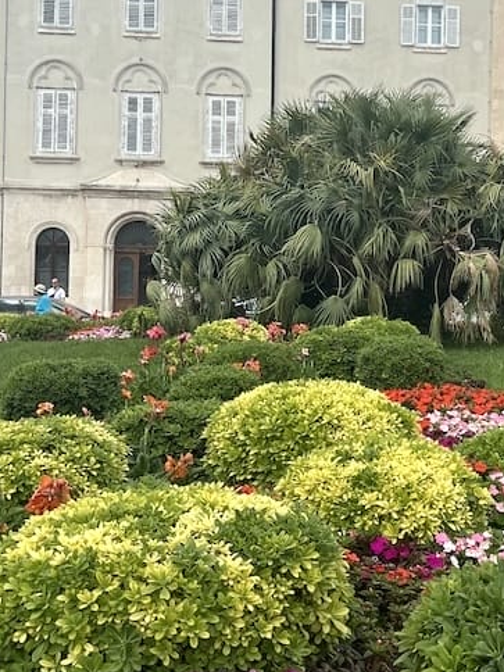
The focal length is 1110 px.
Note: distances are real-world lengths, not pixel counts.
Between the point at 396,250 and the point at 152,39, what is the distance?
1055 inches

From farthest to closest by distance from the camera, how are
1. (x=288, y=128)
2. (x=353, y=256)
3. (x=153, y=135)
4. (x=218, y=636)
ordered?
(x=153, y=135), (x=288, y=128), (x=353, y=256), (x=218, y=636)

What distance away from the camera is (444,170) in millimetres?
17490

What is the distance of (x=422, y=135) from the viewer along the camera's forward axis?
18148 mm

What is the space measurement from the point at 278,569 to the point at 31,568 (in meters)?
0.82

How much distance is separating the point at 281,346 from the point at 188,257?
24.2ft

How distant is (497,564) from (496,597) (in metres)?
0.38

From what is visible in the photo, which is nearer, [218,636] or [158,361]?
[218,636]

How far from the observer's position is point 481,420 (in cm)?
856

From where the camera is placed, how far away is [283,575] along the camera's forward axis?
13.0ft

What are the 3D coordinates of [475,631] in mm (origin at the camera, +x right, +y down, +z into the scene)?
(663, 869, 3310)

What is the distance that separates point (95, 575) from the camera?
3.75m

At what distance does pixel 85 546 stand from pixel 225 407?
3382 millimetres

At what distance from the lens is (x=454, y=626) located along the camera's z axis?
3371 mm

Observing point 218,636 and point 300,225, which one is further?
point 300,225

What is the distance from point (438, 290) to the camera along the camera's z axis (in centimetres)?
1713

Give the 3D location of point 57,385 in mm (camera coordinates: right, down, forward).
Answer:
(-1511, 373, 9144)

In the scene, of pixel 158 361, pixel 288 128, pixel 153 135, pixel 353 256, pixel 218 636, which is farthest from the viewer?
pixel 153 135

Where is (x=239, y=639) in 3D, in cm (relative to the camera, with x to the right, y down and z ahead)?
(-3, 98, 376)

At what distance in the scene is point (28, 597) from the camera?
12.3 feet

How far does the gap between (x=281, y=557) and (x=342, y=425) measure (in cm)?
270

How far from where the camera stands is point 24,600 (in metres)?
3.77
